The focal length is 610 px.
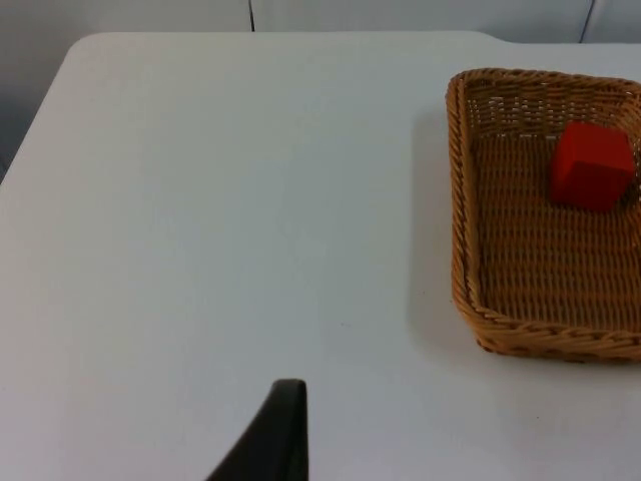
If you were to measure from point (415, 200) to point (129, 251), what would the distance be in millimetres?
252

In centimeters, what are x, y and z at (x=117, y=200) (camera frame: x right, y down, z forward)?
(-18.5, -4.6, 55.3)

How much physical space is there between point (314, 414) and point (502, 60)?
485mm

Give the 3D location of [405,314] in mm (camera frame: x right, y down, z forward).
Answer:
(62, 48, 475)

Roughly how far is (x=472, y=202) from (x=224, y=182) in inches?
9.07

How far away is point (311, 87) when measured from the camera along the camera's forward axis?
672 millimetres

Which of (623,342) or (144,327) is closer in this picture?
(623,342)

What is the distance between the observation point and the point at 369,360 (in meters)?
0.449

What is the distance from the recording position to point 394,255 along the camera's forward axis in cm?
51.4

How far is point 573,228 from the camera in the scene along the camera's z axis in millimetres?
519

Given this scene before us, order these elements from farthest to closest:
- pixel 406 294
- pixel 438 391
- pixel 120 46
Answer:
pixel 120 46
pixel 406 294
pixel 438 391

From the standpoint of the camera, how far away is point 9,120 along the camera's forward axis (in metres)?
0.843

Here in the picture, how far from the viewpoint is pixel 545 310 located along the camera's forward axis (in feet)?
1.526

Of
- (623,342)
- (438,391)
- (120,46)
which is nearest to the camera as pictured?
(623,342)

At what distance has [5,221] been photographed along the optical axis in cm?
53.5

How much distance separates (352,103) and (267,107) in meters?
0.089

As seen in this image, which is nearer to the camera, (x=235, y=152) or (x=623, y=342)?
(x=623, y=342)

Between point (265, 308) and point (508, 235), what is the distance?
8.25 inches

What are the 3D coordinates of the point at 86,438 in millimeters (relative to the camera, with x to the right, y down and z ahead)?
(-157, 123, 409)

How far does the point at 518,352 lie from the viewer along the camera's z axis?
0.440 metres

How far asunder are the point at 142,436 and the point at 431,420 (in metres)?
0.193

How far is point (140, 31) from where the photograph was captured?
744 millimetres

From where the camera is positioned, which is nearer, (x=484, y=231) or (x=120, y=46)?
(x=484, y=231)
